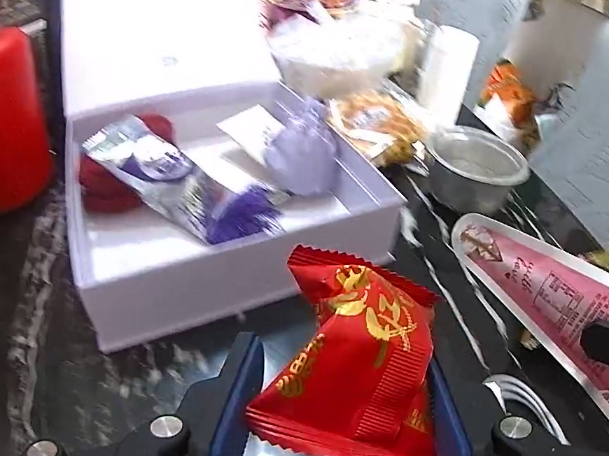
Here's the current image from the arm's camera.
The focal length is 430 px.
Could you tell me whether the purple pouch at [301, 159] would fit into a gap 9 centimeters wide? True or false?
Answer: true
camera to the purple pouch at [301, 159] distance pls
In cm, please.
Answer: 33.6 centimeters
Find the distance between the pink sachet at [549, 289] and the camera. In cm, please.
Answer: 17.6 centimeters
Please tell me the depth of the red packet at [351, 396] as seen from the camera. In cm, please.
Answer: 9.5 centimeters
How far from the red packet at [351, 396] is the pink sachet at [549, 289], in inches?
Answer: 4.9 inches
